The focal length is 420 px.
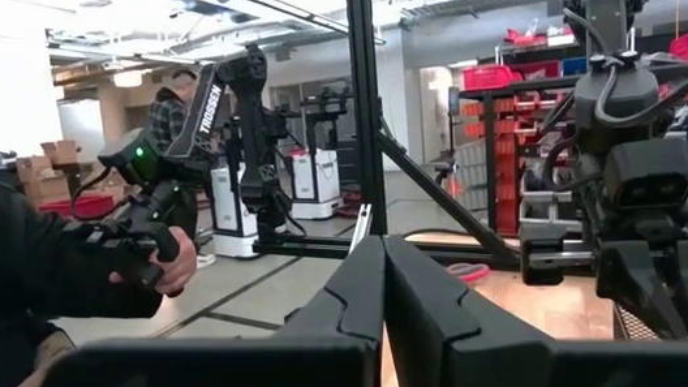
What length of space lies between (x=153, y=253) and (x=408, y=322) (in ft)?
1.55

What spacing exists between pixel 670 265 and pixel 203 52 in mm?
5372

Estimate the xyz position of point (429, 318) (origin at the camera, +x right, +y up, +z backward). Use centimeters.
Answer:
(1.3, -1.9, -6.4)

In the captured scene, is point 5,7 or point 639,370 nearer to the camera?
point 639,370

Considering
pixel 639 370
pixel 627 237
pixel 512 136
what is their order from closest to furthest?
pixel 639 370 < pixel 627 237 < pixel 512 136

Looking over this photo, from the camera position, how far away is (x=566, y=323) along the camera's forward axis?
0.51 m

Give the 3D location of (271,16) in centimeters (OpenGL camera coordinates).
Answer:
(-84.2, 206.6, -478.7)

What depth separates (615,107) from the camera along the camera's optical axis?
33.4cm

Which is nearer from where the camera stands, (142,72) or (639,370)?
(639,370)

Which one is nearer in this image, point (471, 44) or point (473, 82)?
point (473, 82)

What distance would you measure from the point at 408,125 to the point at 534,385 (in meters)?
5.01

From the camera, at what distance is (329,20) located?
478.5 centimetres

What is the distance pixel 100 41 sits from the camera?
4814 millimetres

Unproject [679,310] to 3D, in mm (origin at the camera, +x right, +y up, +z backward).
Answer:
(229, -80, -288)

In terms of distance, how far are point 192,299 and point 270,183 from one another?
244.0 centimetres

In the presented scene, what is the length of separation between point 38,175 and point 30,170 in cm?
7.8

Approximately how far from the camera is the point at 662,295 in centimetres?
28.5

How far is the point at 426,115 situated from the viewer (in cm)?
489.8

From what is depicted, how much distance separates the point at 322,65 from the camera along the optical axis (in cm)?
493.7

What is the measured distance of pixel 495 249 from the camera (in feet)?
2.28

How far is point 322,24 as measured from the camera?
480.0cm

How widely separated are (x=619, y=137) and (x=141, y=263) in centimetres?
49.6

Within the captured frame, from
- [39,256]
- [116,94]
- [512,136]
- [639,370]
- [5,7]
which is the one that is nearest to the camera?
[639,370]
